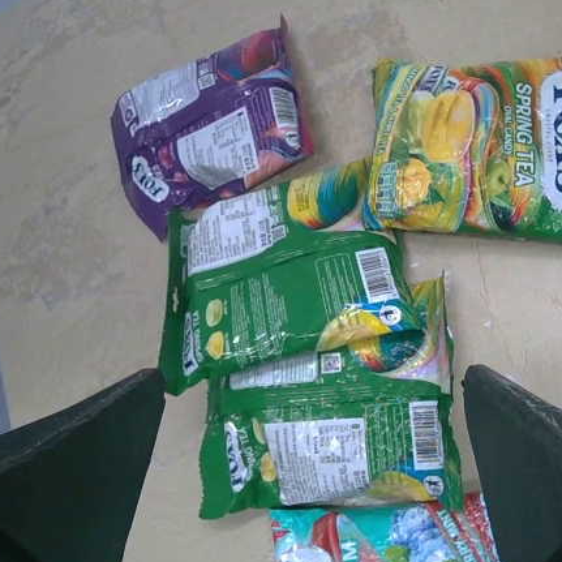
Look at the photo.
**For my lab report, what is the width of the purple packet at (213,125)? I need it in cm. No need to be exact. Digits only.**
15

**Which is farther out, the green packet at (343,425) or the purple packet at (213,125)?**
purple packet

